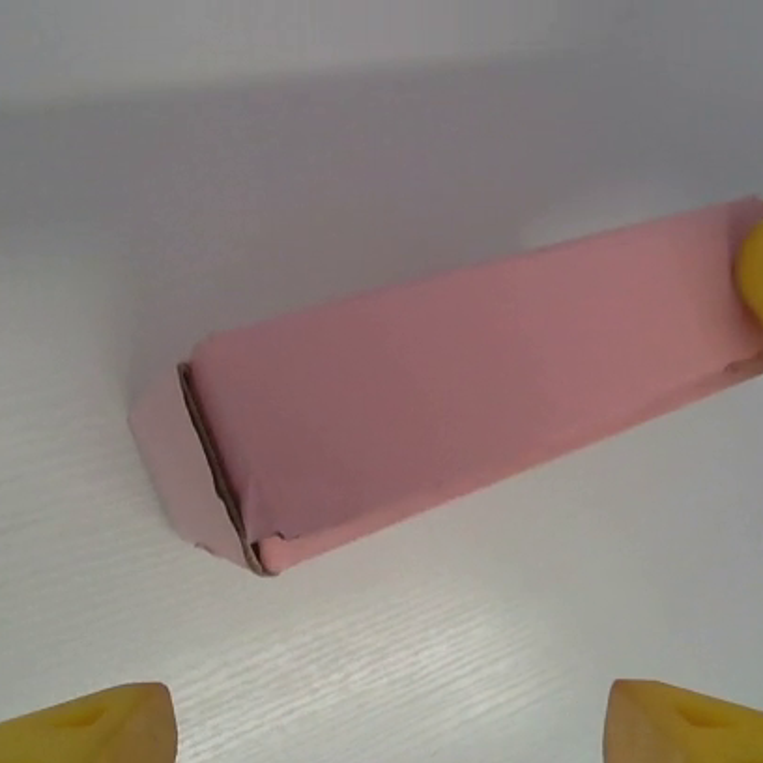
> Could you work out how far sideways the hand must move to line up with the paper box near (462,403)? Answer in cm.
right: 1.7
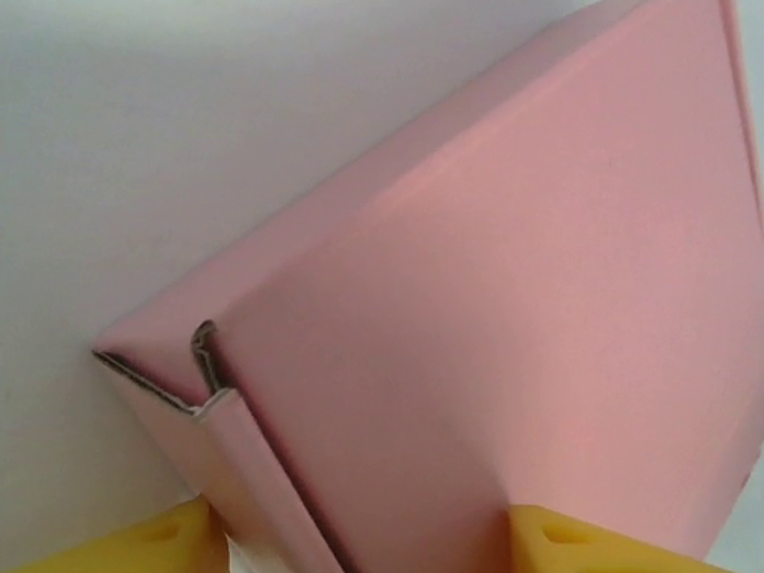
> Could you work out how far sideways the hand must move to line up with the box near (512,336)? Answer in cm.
right: 2.4
